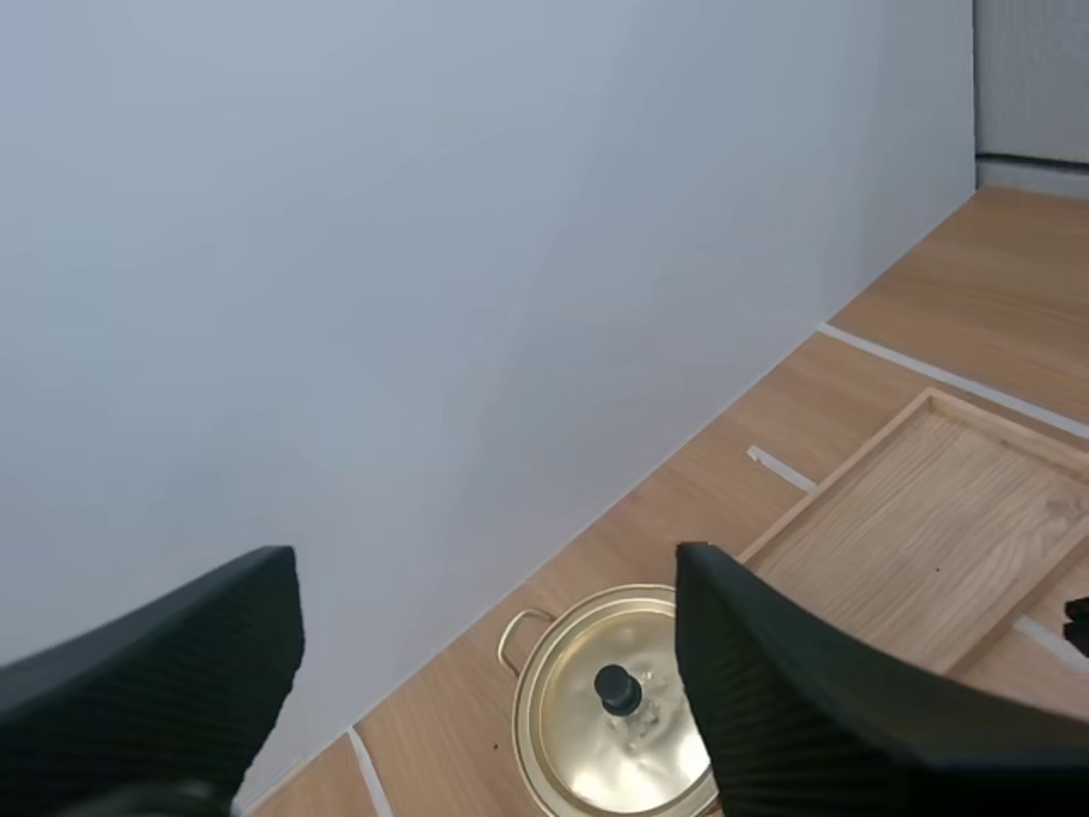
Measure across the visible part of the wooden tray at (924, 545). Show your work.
Real span ≈ 16.4 cm
Opposite edges: (859, 451), (1019, 611)
Apparent span = √((1019 − 859)² + (611 − 451)²) = 226 px
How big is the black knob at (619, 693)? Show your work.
Real span ≈ 3.3 cm
Opposite edges: (598, 672), (634, 708)
Apparent span = √((634 − 598)² + (708 − 672)²) = 51 px
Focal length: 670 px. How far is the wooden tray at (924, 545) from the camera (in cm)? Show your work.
Distance from the camera = focal length × real span / apparent span = 670 × 16.4 / 226 = 48.6 cm
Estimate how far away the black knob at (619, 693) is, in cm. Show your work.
Distance from the camera = focal length × real span / apparent span = 670 × 3.3 / 51 = 43.4 cm
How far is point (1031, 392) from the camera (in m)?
0.553
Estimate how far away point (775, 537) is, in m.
0.539
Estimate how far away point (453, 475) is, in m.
0.548
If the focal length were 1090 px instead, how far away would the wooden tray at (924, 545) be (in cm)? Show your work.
Distance from the camera = focal length × real span / apparent span = 1090 × 16.4 / 226 = 79.1 cm
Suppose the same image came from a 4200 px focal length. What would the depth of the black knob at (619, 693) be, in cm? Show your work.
Distance from the camera = focal length × real span / apparent span = 4200 × 3.3 / 51 = 271.8 cm
